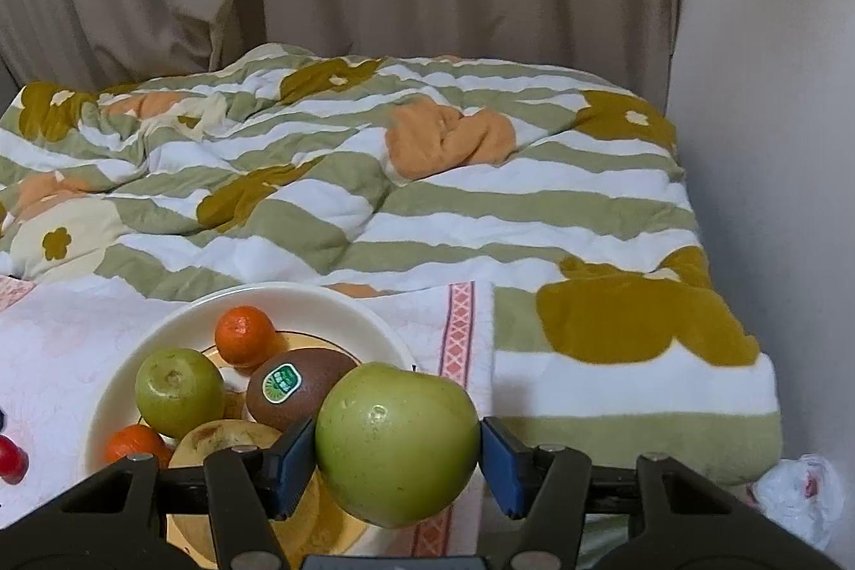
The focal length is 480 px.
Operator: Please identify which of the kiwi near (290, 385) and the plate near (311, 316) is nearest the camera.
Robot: The kiwi.
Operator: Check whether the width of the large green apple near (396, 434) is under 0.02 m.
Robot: No.
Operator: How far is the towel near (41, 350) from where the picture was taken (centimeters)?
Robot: 32.3 cm.
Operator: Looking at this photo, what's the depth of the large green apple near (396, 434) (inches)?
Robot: 4.7 in.
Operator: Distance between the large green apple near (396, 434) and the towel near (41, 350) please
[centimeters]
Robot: 36.1 cm.
